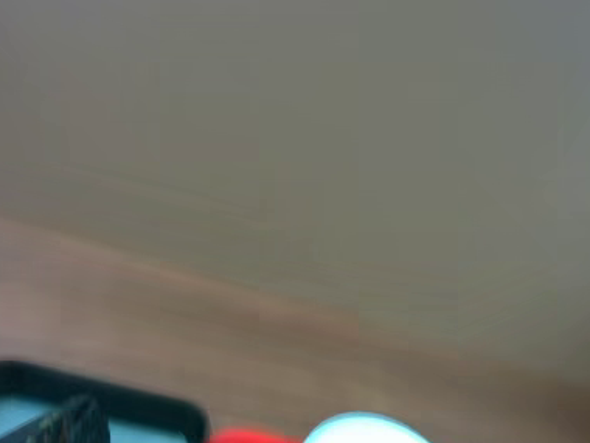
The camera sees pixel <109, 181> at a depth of 66 cm.
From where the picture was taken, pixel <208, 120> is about 63 cm away.
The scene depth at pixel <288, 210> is 68 cm.
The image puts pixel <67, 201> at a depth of 67 cm.
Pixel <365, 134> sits 63 cm from the camera.
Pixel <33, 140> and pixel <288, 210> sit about 31 cm from each other.
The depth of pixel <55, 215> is 67 cm.
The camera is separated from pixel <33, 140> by 64 cm.
